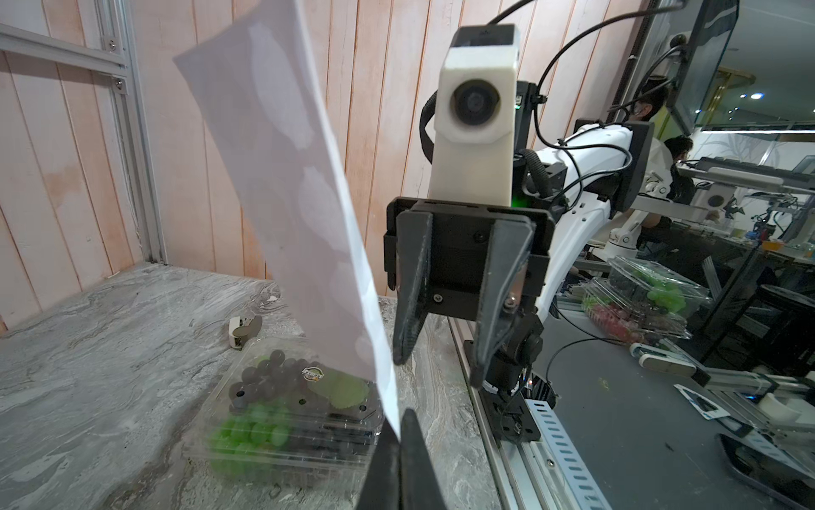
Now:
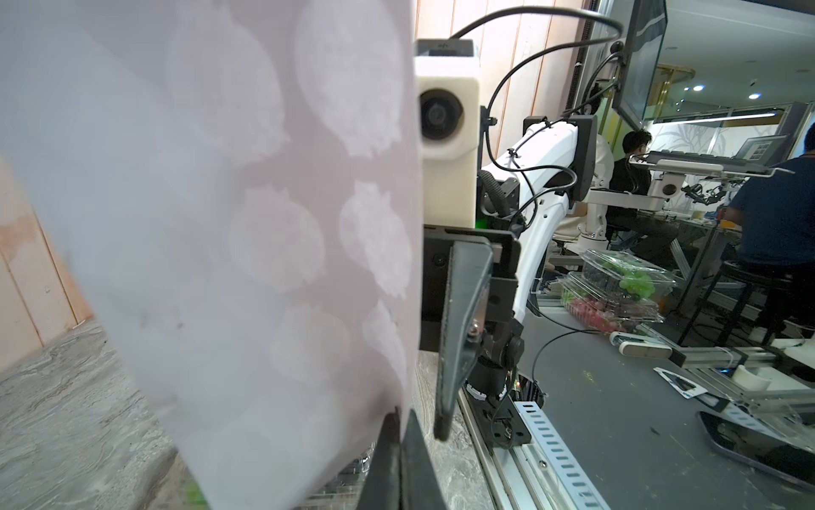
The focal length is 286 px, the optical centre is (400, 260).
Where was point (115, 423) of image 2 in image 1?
[144, 369]
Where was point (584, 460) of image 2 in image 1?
[593, 465]
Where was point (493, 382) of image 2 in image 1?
[507, 377]
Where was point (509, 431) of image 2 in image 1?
[518, 426]
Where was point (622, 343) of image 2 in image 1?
[642, 355]
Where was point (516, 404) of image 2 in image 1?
[527, 402]
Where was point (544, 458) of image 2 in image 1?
[552, 457]
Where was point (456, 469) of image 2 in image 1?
[463, 455]
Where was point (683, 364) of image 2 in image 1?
[706, 384]
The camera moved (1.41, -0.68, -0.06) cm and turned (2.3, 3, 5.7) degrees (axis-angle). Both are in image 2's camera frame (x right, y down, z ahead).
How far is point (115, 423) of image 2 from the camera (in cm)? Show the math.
Match in image 1: (144, 369)
Lens distortion: small, but non-square pixels can throw off triangulation
Depth by eye ≈ 37.9 cm
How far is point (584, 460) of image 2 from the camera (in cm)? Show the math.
Match in image 1: (593, 465)
Lens distortion: small, but non-square pixels can throw off triangulation
Depth by eye ≈ 38.5 cm
